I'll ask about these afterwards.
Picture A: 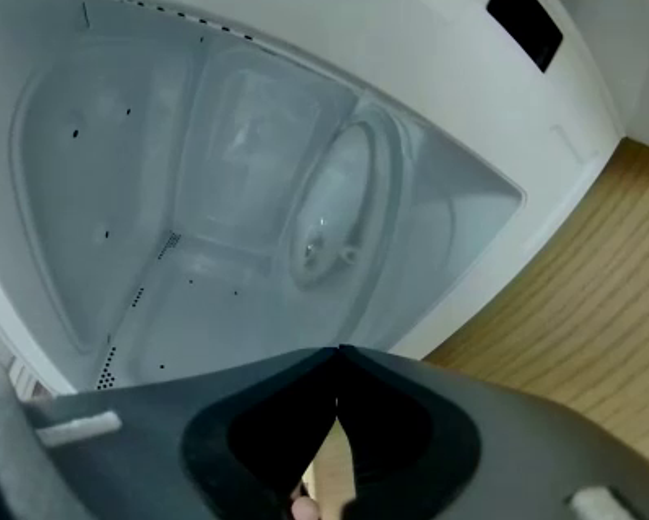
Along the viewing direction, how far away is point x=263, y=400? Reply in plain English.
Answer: The photo places point x=263, y=400 at a depth of 0.067 meters.
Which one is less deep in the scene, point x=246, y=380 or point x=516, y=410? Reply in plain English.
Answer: Between point x=246, y=380 and point x=516, y=410, the lens is nearest to point x=516, y=410.
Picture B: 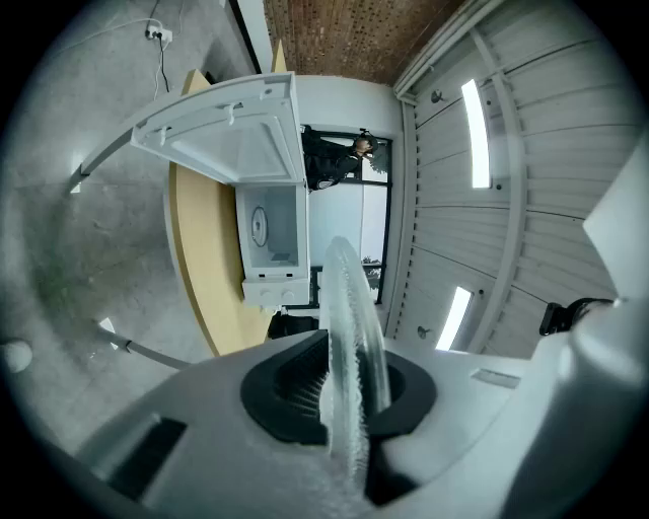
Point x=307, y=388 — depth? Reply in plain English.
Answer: The depth of point x=307, y=388 is 0.078 meters.
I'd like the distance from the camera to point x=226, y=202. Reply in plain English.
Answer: Seen from the camera, point x=226, y=202 lies at a depth of 0.411 meters.
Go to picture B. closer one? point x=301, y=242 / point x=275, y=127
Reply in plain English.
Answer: Looking at point x=301, y=242 and point x=275, y=127, the camera sits closer to point x=275, y=127.
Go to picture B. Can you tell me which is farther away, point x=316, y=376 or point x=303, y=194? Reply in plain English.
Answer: Seen from the camera, of point x=316, y=376 and point x=303, y=194 the further one is point x=303, y=194.
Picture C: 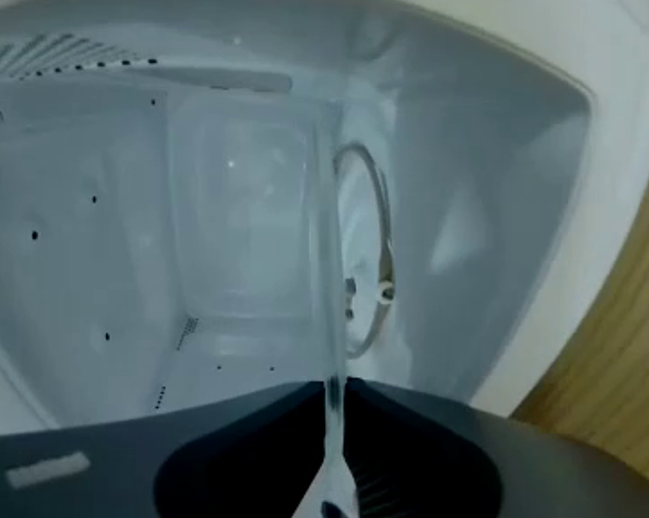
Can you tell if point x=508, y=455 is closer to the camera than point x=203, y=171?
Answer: Yes
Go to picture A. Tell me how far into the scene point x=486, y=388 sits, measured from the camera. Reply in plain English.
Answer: As far as I can tell, point x=486, y=388 is 0.068 meters from the camera.
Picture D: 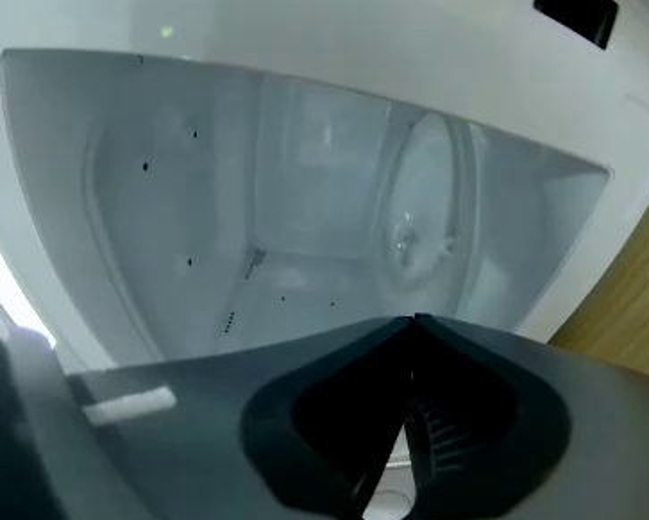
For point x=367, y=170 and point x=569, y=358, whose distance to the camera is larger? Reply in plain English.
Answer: Of point x=367, y=170 and point x=569, y=358, the one with the larger depth is point x=367, y=170.
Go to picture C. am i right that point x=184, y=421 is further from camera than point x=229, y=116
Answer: No
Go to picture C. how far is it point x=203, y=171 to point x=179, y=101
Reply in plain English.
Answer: A string stretched from point x=203, y=171 to point x=179, y=101 would measure 0.065 meters.
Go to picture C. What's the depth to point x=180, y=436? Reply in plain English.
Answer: The z-distance from the camera to point x=180, y=436 is 0.057 meters.
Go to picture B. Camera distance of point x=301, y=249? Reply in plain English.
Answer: Point x=301, y=249 lies at roughly 0.515 meters from the camera.
